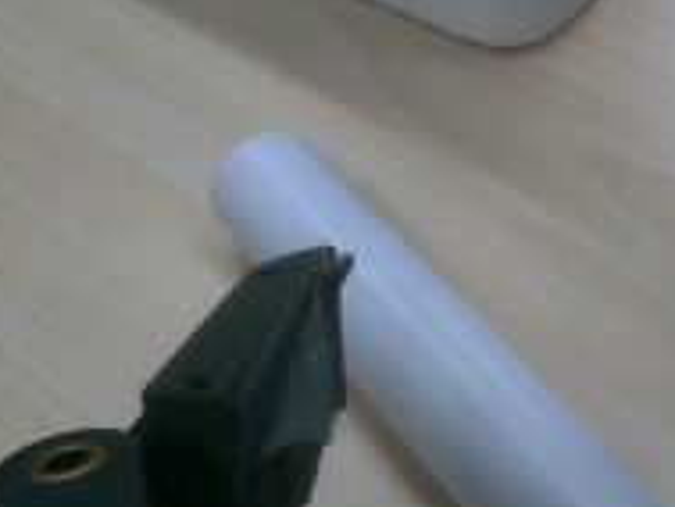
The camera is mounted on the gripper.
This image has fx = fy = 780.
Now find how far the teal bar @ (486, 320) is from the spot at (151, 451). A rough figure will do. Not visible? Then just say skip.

skip

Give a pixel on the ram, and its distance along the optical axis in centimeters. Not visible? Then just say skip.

skip

